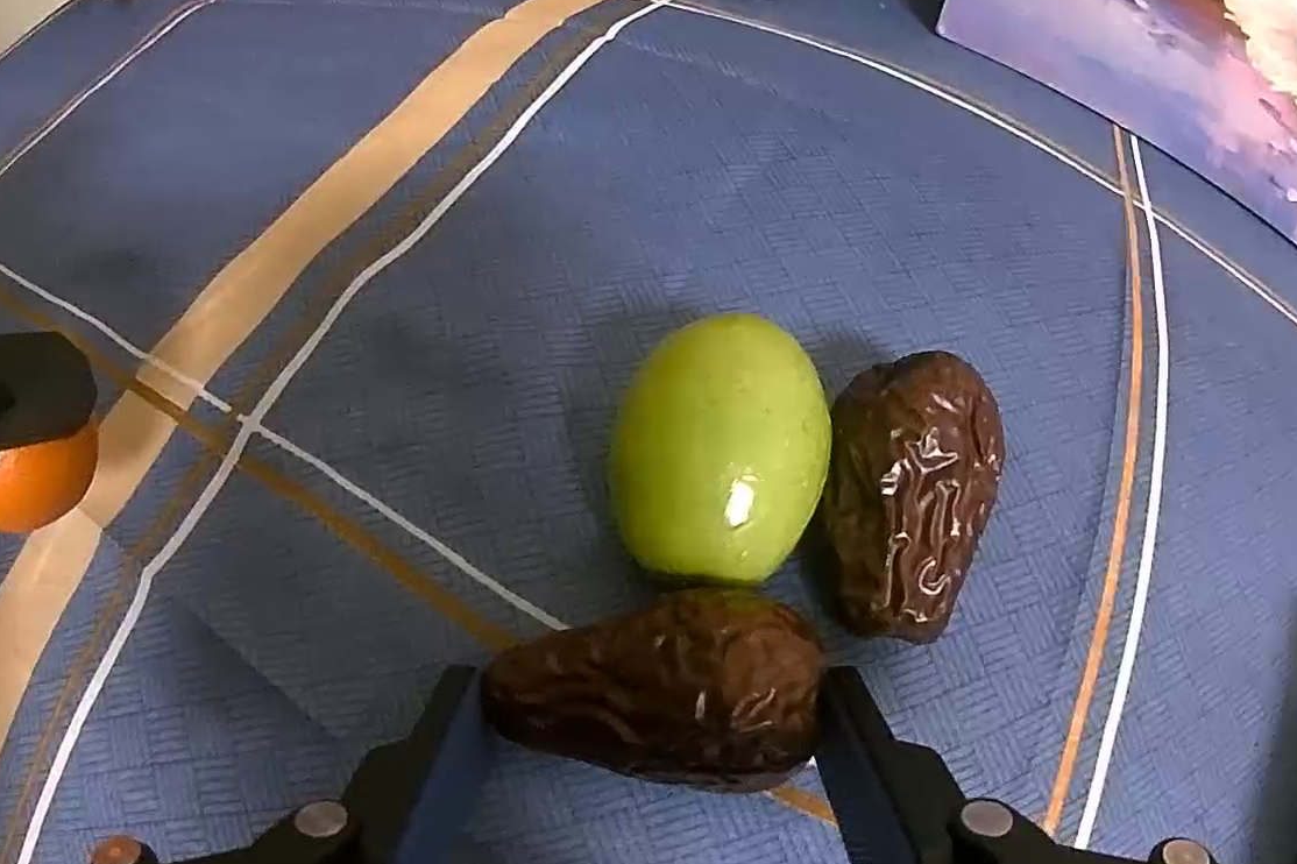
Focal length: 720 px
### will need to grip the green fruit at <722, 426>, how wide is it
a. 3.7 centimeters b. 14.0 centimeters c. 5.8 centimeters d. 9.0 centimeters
a

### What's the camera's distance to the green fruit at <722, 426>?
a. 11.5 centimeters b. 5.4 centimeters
a

